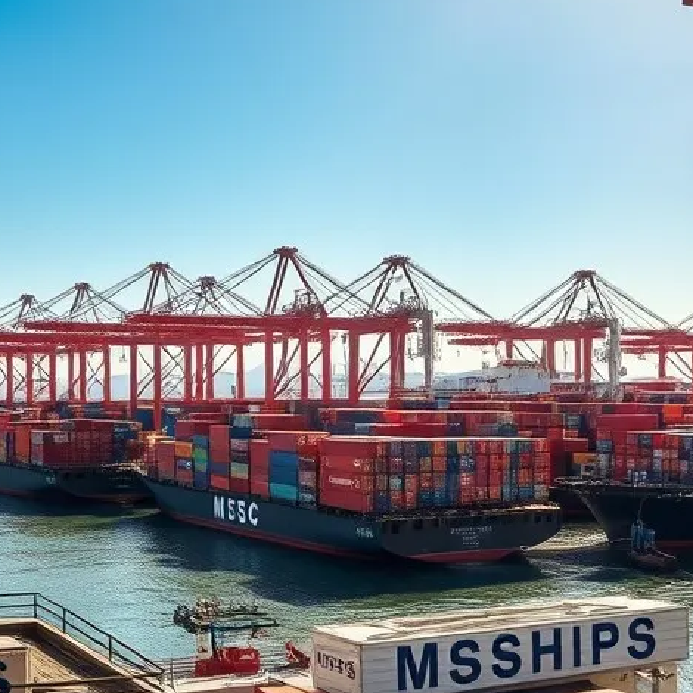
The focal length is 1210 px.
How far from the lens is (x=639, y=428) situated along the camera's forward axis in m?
68.6

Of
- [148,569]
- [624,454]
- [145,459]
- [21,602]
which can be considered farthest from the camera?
[145,459]

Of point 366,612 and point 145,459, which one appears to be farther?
point 145,459

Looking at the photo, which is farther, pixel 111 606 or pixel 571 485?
pixel 571 485

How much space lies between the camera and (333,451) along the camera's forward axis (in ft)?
181

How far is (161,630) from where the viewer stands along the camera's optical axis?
39753mm

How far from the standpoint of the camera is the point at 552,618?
1734cm

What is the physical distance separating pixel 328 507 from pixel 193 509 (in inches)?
565

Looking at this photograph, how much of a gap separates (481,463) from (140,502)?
31430 millimetres

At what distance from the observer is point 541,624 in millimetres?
16993

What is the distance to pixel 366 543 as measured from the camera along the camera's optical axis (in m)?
52.1

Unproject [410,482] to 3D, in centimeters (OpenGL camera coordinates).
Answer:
(270, -590, -5313)

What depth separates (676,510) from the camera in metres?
57.1

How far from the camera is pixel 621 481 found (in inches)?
2432

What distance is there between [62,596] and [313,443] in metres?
15.8

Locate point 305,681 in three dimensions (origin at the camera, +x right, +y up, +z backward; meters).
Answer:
(-0.63, -4.99, -18.21)

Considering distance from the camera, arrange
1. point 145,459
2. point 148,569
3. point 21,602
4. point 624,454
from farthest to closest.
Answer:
point 145,459 > point 624,454 > point 148,569 > point 21,602

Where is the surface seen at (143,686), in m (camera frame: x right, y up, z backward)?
(-1.75, -2.92, -10.38)

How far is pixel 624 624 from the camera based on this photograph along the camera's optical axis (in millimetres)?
17692

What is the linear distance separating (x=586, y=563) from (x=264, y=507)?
593 inches

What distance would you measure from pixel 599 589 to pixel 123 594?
18526 millimetres

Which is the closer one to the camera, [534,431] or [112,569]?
[112,569]

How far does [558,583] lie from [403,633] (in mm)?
35290
